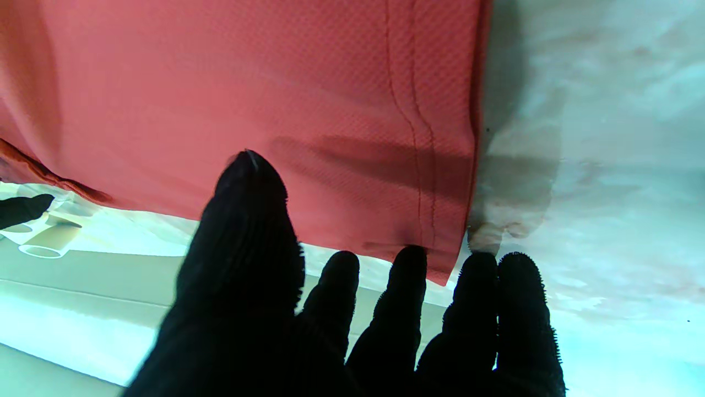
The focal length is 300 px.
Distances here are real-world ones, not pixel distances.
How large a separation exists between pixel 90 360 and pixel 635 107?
1.677ft

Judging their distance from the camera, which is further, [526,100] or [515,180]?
[515,180]

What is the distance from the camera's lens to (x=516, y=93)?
0.273 ft

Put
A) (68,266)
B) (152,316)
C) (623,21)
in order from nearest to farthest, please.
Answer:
(623,21), (152,316), (68,266)

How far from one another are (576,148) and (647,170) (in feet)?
0.074

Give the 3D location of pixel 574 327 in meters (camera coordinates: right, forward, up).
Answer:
(0.149, 0.204, -0.085)

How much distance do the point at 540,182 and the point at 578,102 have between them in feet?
0.112

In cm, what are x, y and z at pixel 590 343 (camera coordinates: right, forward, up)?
(17.2, 21.9, -10.3)

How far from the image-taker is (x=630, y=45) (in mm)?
66

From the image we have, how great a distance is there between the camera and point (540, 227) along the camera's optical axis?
128 millimetres

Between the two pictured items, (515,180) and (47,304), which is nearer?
(515,180)

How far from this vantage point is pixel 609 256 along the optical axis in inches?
5.12

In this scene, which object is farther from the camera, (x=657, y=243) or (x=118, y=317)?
(x=118, y=317)

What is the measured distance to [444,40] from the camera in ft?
0.237

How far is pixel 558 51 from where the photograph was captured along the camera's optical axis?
7.2 centimetres

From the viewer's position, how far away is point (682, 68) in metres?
0.066

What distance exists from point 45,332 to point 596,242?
0.581 metres

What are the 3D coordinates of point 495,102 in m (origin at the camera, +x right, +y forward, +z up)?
(0.040, 0.087, 0.029)

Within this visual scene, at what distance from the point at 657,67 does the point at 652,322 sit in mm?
169

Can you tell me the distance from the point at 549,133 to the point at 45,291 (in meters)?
0.600

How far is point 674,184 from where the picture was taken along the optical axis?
9.1 cm

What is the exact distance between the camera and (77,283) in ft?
1.345

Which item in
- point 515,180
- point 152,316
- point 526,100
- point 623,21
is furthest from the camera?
point 152,316
